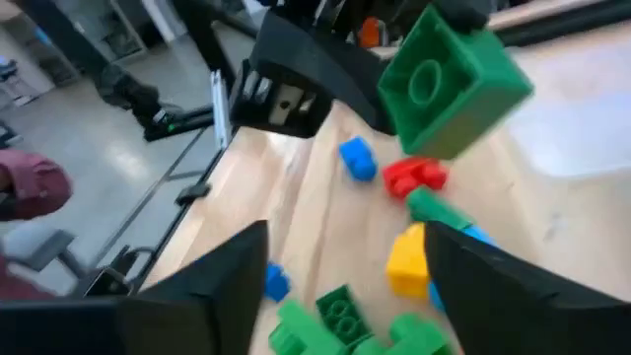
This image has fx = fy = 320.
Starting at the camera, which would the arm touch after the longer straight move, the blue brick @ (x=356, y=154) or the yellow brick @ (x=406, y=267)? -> The blue brick.
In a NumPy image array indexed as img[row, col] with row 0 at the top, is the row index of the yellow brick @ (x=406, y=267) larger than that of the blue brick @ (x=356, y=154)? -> Yes.
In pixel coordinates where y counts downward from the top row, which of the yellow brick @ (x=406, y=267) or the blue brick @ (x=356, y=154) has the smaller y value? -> The blue brick.
